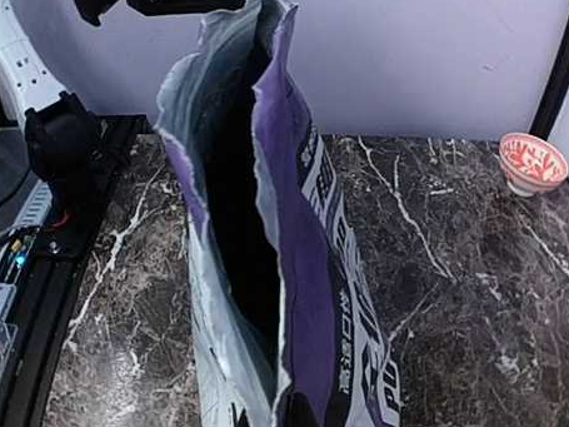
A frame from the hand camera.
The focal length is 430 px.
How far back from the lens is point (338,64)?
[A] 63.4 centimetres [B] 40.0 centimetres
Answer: [A]
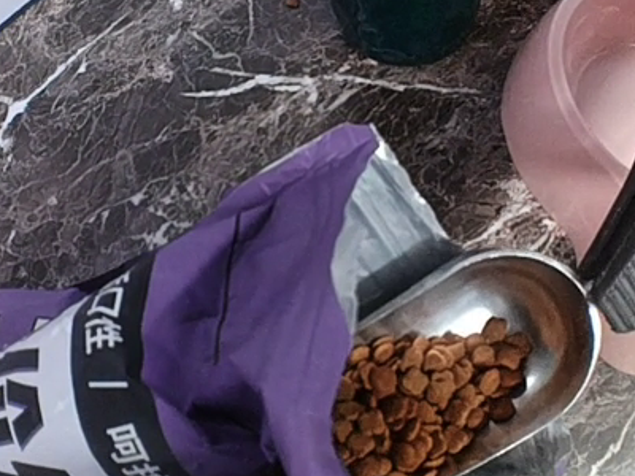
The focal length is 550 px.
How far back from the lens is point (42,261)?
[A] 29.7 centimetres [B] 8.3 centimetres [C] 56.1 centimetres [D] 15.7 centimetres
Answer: [A]
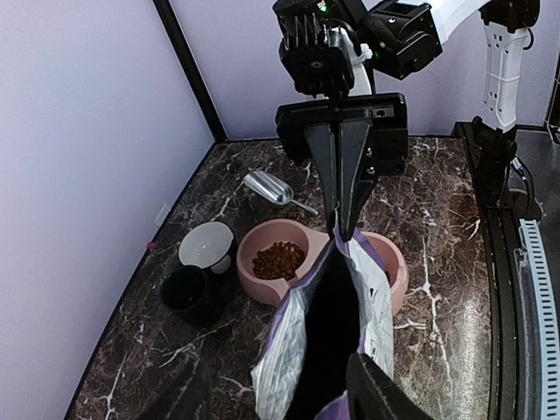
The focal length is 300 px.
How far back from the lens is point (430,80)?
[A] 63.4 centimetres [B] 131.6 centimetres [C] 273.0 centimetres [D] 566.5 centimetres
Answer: [A]
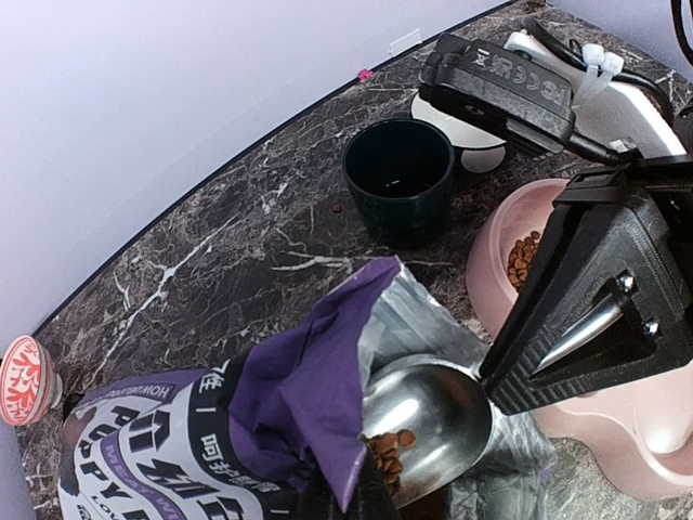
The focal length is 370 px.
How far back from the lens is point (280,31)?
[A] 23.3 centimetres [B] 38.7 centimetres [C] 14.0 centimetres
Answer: [B]
